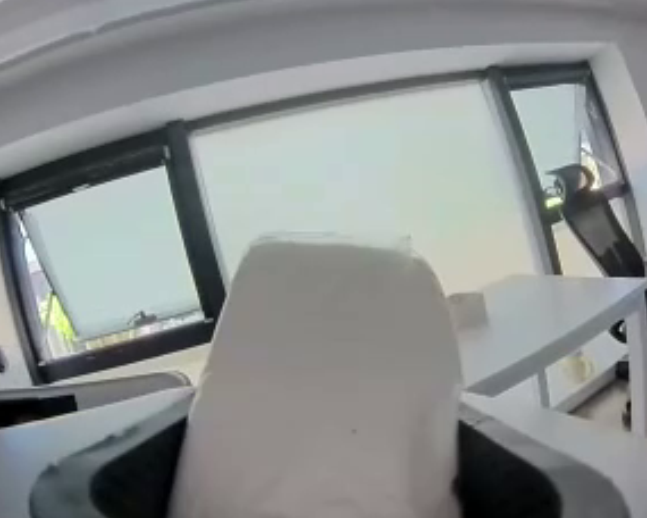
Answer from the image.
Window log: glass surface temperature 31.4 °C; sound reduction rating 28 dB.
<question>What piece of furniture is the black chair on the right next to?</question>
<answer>A white table.</answer>
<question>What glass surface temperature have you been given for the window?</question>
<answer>The glass surface temperature is 31.4 °C.</answer>
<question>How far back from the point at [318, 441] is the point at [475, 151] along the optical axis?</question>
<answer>1.59 meters</answer>
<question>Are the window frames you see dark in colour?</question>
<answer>Yes, they are dark.</answer>
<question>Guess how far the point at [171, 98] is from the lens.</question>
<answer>1.10 meters</answer>
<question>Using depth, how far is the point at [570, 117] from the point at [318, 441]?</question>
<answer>2.67 meters</answer>
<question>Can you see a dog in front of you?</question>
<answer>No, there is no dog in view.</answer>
